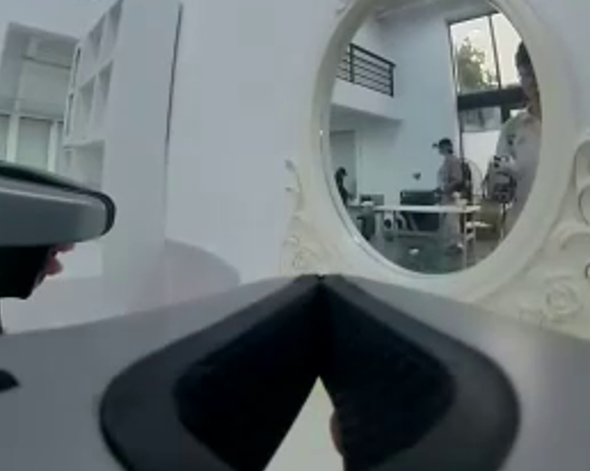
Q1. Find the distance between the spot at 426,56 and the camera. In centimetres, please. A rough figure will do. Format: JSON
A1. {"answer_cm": 53}

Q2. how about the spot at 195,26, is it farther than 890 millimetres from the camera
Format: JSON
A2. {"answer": true}

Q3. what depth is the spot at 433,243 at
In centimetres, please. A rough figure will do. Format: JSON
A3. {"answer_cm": 59}

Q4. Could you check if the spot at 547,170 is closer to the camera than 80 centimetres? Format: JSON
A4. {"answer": true}

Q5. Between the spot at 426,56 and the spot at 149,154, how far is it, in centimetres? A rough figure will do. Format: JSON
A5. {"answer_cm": 109}

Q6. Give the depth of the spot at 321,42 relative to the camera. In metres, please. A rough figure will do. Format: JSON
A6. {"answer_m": 0.64}

